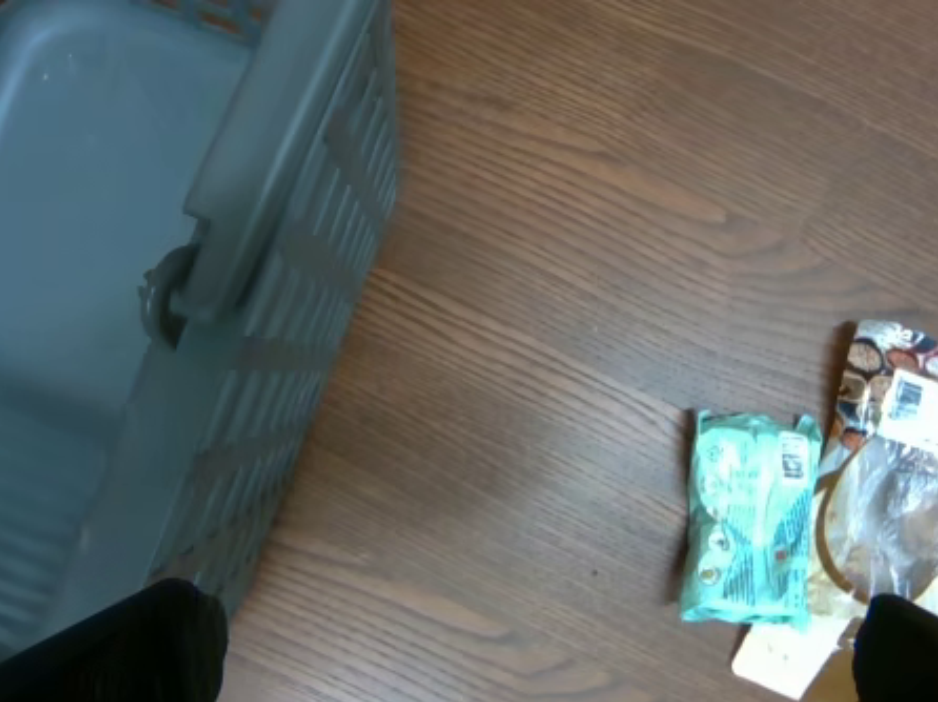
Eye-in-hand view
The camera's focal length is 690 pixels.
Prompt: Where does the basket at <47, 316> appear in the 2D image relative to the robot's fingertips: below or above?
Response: Above

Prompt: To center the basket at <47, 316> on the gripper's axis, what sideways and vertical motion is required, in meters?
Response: Left 0.268 meters / down 0.061 meters

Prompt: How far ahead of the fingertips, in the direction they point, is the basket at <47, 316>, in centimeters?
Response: 28.0 centimeters

